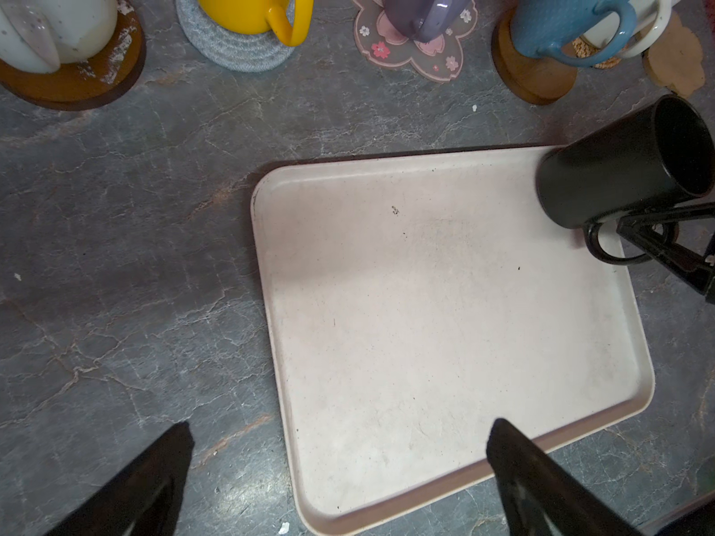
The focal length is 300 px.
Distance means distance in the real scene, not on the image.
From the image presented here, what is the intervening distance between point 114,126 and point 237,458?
25.5 cm

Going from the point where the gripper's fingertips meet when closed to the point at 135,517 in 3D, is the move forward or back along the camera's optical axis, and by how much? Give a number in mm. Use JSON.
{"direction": "back", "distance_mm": 28}

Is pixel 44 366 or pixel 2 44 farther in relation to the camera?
pixel 44 366

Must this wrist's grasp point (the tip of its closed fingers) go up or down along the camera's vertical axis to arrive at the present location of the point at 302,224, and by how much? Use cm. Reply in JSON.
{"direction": "up", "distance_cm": 8.5}

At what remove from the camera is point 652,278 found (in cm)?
37.8

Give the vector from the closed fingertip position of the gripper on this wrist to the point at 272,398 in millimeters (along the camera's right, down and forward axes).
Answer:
(-61, 46, 137)

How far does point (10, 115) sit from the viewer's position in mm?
201

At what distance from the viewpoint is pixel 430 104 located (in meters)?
0.313

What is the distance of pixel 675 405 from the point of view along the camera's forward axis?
0.361 m

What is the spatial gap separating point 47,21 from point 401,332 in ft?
1.017

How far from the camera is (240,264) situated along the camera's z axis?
237mm

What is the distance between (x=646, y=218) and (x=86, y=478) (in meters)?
0.467

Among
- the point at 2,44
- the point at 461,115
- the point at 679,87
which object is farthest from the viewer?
the point at 679,87

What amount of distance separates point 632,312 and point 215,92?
46.5cm

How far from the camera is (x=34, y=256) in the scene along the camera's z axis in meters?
0.196

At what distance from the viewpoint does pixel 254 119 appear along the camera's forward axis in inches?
10.06

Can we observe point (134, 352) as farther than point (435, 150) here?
No

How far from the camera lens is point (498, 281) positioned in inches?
12.05

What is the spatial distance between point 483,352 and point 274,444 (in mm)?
198

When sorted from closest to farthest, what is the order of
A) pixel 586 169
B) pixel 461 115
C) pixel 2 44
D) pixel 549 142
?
pixel 2 44, pixel 586 169, pixel 461 115, pixel 549 142

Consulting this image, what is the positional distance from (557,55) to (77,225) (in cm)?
45.2

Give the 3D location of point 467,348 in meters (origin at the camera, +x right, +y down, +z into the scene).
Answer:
(0.101, 0.069, 0.286)

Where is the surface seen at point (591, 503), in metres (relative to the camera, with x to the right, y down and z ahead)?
(0.049, 0.046, 0.067)

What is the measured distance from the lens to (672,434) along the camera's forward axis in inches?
13.91

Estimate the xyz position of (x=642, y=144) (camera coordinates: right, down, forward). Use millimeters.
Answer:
(220, -90, 246)

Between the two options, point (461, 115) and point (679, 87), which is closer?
point (461, 115)

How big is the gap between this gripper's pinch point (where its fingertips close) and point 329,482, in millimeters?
176
